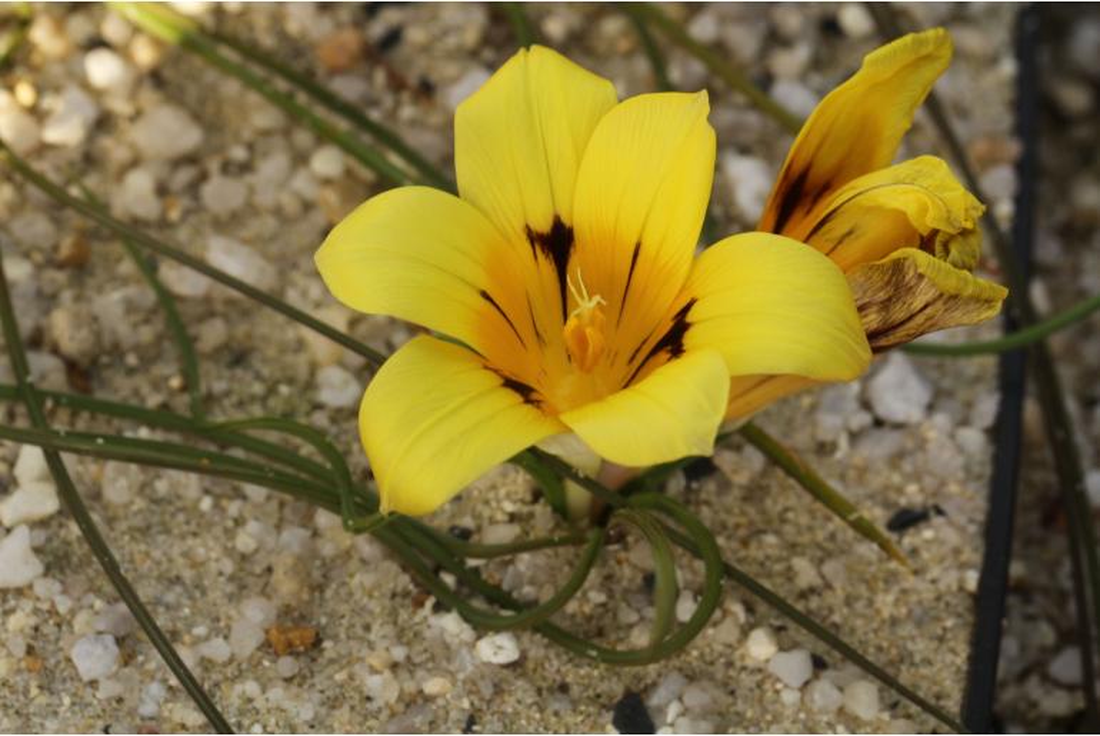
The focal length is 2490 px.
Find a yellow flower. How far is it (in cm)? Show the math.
Location: (573, 290)
Endpoints: (346, 303), (822, 256)
Span in pixels = √((822 - 346)² + (303 - 256)²) = 478 px
Physical span ≈ 3.6 cm
Distance from the camera = focal length · physical span / span in pixels = 2490 · 3.6 / 478 = 18.8 cm
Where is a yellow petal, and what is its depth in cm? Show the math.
Location: (532, 163)
Endpoints: (529, 49), (546, 340)
Span in pixels = √((546 - 529)² + (340 - 49)²) = 291 px
Physical span ≈ 2.2 cm
Distance from the camera = focal length · physical span / span in pixels = 2490 · 2.2 / 291 = 18.8 cm
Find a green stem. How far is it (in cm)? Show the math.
Location: (332, 103)
Endpoints: (195, 29), (452, 183)
Span in pixels = √((452 - 195)² + (183 - 29)²) = 300 px
Physical span ≈ 2.8 cm
Distance from the camera = focal length · physical span / span in pixels = 2490 · 2.8 / 300 = 23.2 cm
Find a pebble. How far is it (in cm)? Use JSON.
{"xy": [240, 262], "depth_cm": 23.2}
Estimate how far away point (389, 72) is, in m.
0.249
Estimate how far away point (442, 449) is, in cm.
17.4
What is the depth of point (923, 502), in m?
0.226
